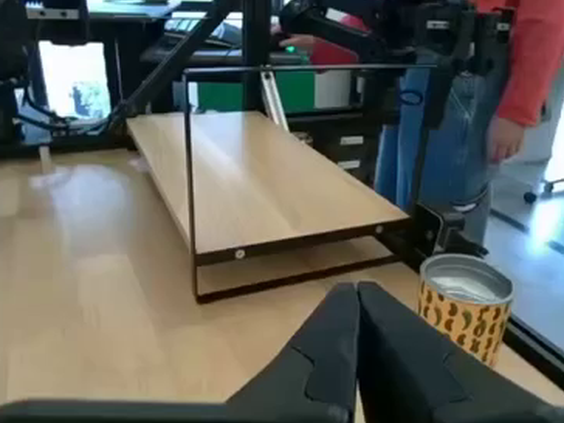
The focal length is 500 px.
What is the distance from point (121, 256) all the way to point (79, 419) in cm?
45.0

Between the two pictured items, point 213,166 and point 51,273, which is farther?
point 213,166

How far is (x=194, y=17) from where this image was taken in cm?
139.6

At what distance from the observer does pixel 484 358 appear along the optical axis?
13.12 inches

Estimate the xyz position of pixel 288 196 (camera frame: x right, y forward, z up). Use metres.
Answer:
(0.007, 0.488, 0.015)

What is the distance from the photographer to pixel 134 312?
389 mm

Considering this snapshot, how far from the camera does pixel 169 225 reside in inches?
20.62

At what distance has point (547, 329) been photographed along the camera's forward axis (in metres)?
1.749

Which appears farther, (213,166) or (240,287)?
(213,166)

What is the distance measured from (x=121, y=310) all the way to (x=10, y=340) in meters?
0.076

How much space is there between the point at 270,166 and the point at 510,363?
320mm

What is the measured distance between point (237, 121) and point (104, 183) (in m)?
0.214

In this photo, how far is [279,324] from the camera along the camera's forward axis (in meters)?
0.380

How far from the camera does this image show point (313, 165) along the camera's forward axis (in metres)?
0.575

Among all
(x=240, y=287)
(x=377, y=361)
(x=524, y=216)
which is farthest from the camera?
(x=524, y=216)

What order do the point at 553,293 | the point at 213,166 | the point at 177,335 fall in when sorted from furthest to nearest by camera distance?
1. the point at 553,293
2. the point at 213,166
3. the point at 177,335

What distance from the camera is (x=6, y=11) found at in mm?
501

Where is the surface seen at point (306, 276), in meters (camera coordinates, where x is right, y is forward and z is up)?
(0.022, 0.442, -0.057)

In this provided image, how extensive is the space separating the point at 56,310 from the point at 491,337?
317 mm

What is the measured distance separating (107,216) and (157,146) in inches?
4.49

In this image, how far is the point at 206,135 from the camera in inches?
26.01

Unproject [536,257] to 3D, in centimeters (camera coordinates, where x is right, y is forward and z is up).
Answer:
(117.1, 223.7, -21.3)

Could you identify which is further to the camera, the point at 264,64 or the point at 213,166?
the point at 264,64
